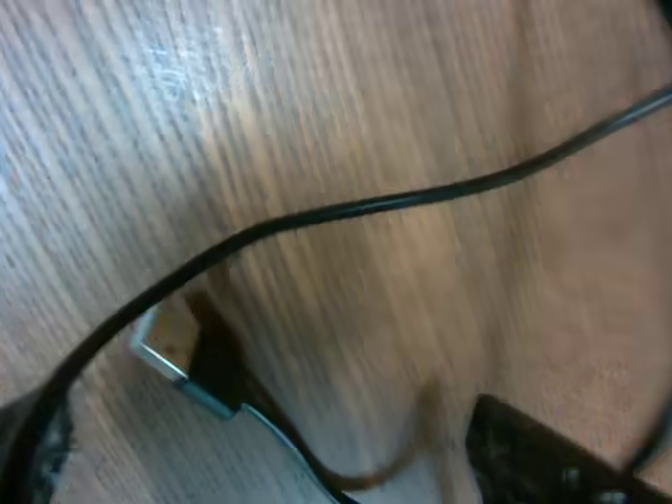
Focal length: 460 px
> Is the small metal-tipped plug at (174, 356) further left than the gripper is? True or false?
true
